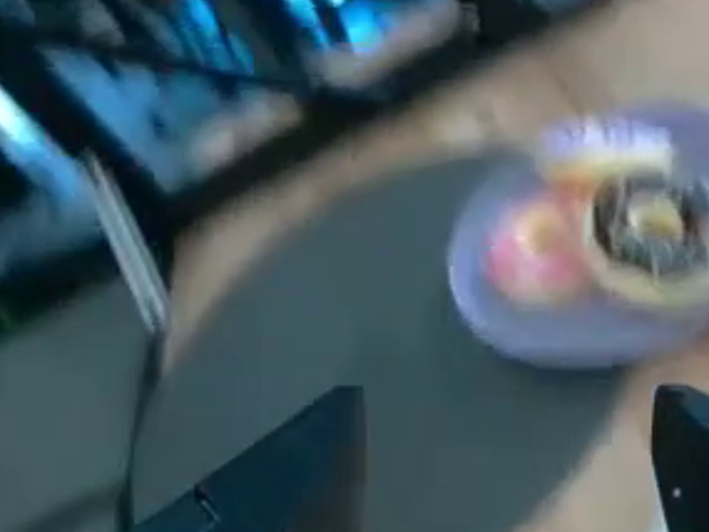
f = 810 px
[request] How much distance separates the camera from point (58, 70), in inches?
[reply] 27.2 in.
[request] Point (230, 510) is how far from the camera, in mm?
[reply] Looks like 71 mm.
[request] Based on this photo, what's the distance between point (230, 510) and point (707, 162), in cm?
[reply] Looks like 45.5 cm.
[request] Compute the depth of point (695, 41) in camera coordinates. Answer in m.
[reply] That's 0.573 m.
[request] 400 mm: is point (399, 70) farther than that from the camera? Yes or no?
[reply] Yes
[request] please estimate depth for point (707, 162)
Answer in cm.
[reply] It's roughly 46.1 cm from the lens.
